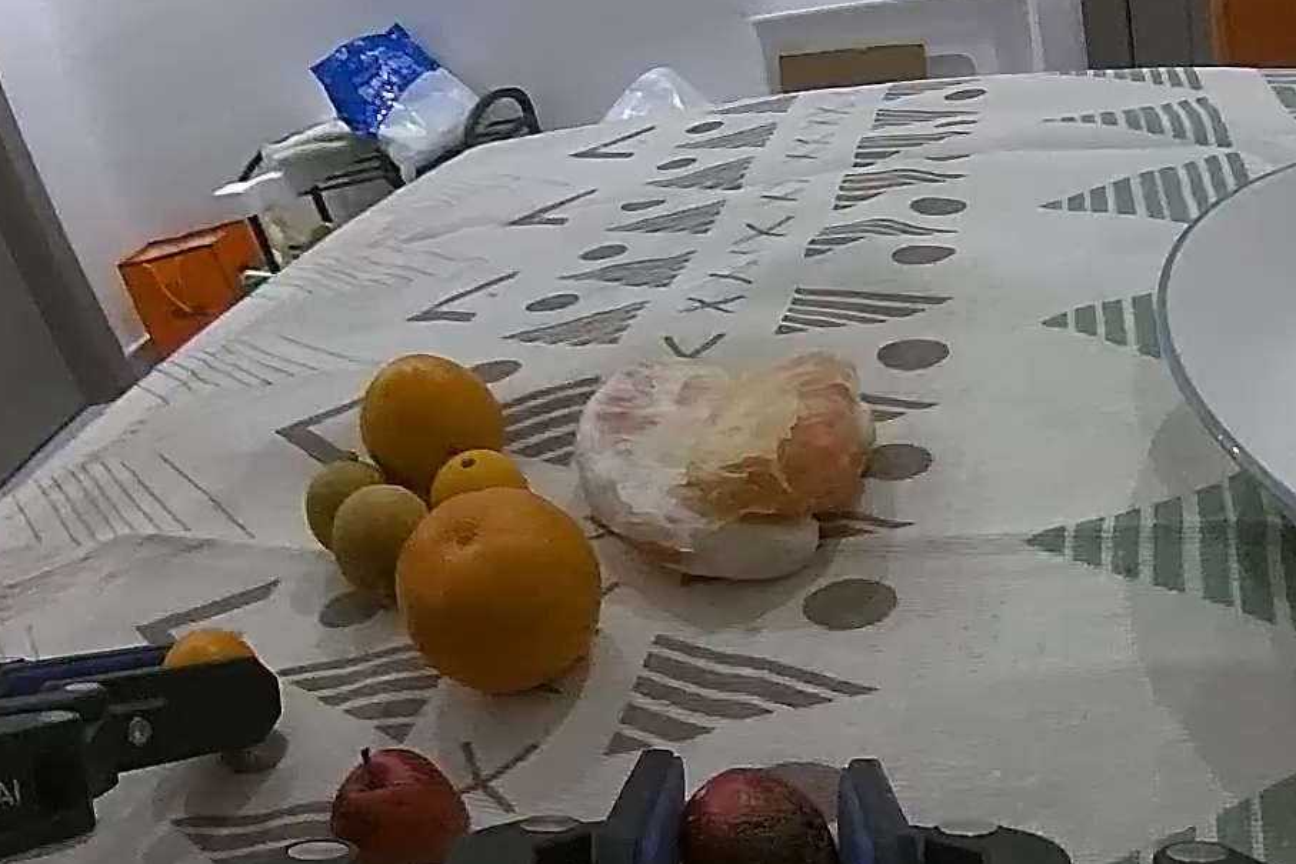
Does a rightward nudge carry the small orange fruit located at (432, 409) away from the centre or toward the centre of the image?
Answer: Toward the centre.
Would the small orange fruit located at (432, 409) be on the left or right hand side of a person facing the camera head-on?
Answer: Right.
